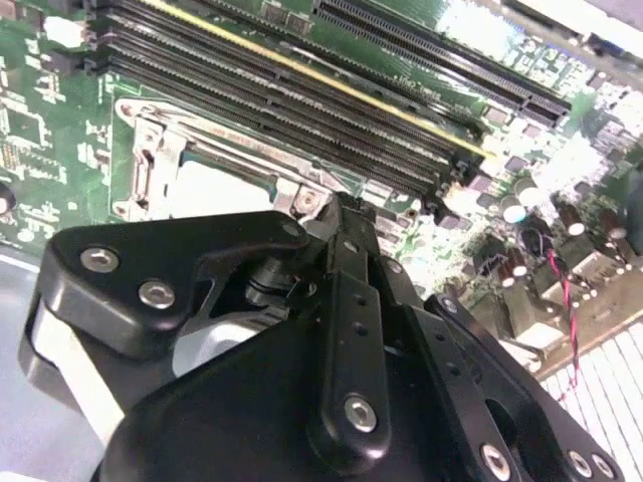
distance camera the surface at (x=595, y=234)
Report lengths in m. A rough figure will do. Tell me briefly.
0.16 m, roughly.
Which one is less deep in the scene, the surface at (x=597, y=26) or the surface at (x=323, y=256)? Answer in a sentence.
I'd say the surface at (x=597, y=26).
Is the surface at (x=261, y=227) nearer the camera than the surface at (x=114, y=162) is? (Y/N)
Y
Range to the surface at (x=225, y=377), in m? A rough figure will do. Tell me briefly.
0.07 m from the camera.
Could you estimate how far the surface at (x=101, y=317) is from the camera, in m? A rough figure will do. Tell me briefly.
Estimated at 0.06 m.
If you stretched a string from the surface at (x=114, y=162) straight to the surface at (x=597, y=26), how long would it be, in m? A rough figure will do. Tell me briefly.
About 0.18 m apart.
